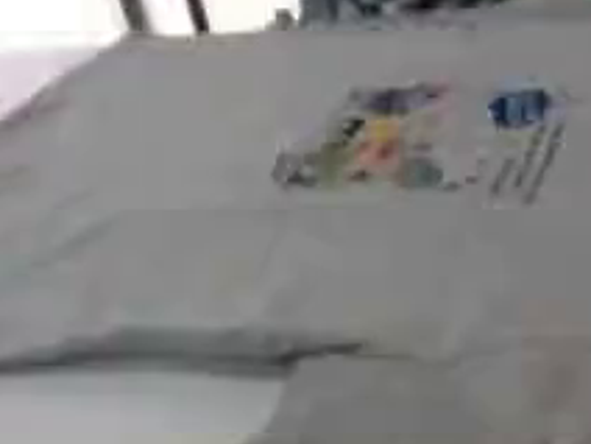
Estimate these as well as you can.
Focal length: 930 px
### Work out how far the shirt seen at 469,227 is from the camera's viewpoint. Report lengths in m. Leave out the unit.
0.411

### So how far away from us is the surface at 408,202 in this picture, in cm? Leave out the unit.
44.6

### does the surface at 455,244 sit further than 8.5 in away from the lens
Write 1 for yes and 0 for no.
1

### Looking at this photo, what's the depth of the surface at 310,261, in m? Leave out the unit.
0.416

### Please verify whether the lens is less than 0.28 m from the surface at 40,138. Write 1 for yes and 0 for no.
0

